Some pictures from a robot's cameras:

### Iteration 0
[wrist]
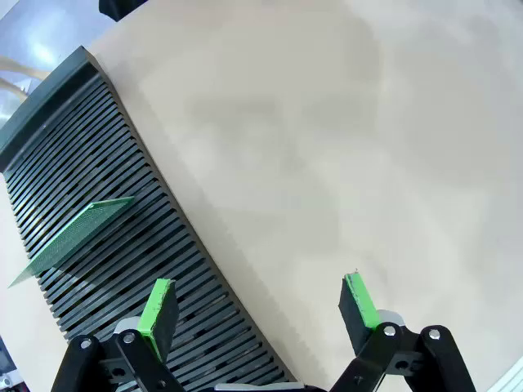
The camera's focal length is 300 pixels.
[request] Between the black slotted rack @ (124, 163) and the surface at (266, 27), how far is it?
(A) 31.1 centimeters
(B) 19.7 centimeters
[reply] B
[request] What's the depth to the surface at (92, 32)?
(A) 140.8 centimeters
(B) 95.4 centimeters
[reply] A

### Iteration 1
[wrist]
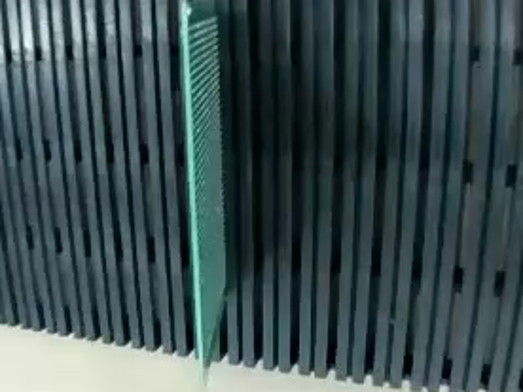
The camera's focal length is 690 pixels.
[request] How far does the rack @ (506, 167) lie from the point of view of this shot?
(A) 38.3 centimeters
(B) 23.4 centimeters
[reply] B
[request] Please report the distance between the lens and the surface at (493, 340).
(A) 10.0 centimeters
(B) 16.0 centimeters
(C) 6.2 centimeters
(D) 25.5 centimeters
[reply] D

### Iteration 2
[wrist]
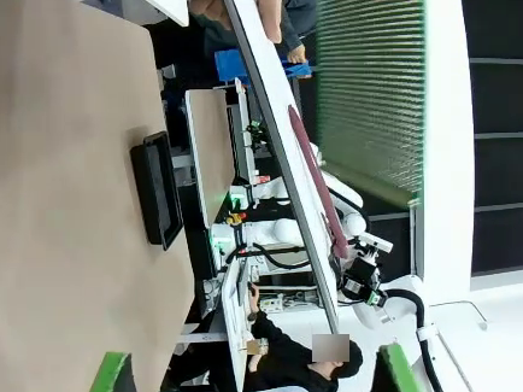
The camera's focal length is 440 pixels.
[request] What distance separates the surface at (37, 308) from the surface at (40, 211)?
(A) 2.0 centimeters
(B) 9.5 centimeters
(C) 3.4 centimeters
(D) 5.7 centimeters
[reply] B
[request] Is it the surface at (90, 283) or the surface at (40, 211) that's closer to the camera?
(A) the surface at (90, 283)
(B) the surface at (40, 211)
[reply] B
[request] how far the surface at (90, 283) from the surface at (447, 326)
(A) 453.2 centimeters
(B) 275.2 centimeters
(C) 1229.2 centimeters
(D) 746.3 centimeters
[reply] A

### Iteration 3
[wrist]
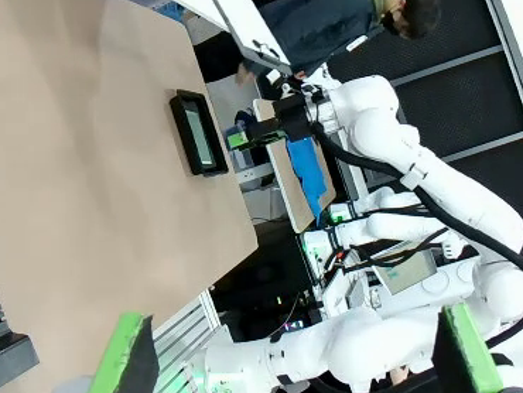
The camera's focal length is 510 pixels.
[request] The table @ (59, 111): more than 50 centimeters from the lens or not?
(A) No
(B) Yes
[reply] B
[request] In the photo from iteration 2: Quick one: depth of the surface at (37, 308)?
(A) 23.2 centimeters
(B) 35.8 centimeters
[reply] B
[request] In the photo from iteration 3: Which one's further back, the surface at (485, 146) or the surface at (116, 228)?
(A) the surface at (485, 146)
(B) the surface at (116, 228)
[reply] A
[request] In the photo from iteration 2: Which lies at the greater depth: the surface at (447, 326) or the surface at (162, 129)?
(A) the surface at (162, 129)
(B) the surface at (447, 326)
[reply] B
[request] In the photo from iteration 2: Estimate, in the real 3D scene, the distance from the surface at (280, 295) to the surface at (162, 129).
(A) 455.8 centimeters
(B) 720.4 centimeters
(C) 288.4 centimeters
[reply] A
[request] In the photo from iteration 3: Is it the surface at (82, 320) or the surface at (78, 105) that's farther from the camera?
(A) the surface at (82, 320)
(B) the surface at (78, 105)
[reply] B
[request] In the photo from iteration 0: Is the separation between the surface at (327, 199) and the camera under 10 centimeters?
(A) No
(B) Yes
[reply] A
